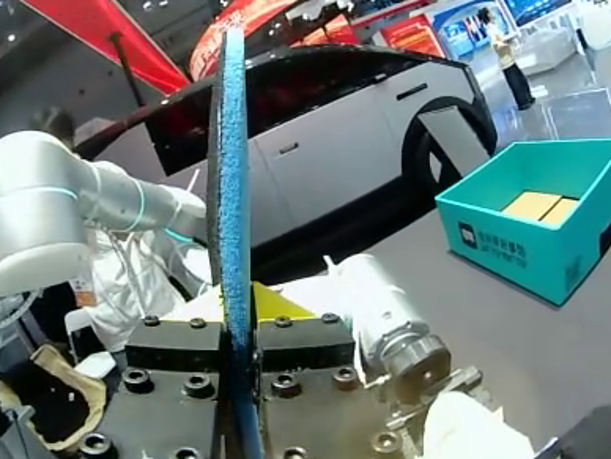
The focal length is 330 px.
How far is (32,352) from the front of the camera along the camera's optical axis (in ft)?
4.80

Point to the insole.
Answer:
(233, 196)

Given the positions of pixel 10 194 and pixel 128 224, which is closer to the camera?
pixel 10 194

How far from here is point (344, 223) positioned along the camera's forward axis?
282.3 centimetres

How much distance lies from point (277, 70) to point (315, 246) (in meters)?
1.53

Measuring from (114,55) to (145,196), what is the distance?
6020mm

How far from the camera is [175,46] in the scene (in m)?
5.61

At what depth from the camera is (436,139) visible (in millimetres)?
937

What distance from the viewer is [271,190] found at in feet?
8.75

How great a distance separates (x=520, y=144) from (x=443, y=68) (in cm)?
239.4

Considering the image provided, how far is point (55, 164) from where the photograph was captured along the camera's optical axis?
306 millimetres

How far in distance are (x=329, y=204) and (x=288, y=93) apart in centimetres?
98.2

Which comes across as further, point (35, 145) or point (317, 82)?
point (317, 82)

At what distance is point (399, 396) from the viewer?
344mm

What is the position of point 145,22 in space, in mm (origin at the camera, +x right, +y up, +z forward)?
(-2990, 3928, 4987)

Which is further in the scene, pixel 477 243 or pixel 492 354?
pixel 477 243

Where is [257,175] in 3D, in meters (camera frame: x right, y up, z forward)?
(-0.382, 0.427, 2.624)

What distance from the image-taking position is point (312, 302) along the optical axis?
1.560 ft
